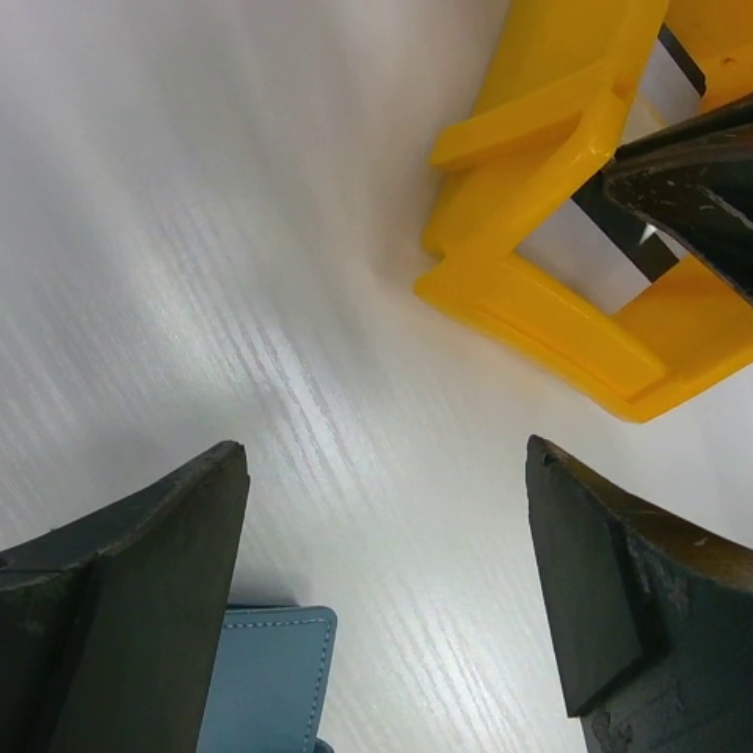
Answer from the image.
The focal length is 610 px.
Estimate the camera's range to the blue wallet at [272, 659].
A: 1.338 m B: 0.347 m C: 0.681 m D: 0.177 m
D
Gripper needs to go left or right to reach the blue wallet at [272, 659]?
A: left B: right
A
